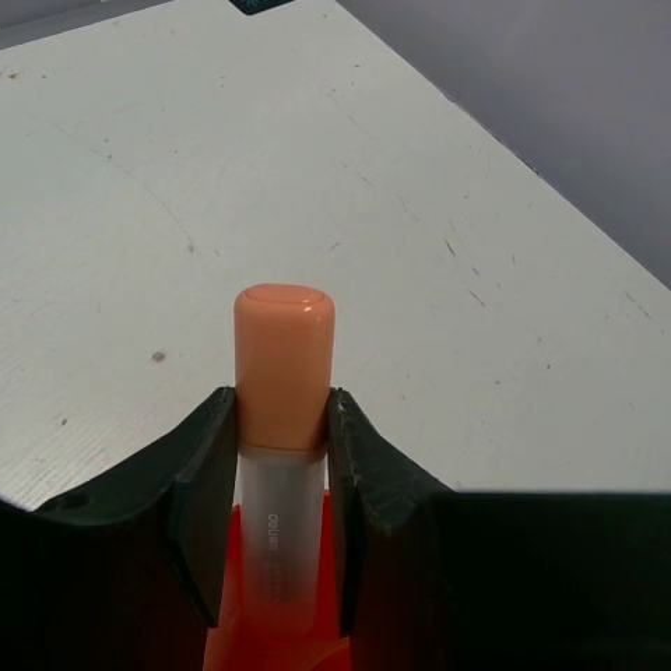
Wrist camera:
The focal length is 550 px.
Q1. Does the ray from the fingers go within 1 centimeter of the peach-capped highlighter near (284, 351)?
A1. No.

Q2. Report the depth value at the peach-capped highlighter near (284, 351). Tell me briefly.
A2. I'd estimate 13.5 centimeters.

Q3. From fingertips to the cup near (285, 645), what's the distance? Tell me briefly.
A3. 7.2 centimeters.

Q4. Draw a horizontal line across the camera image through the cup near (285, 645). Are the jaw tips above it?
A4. Yes.

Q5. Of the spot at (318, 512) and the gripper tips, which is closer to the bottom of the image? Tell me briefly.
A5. The spot at (318, 512) is nearer the bottom of the image than the gripper tips.

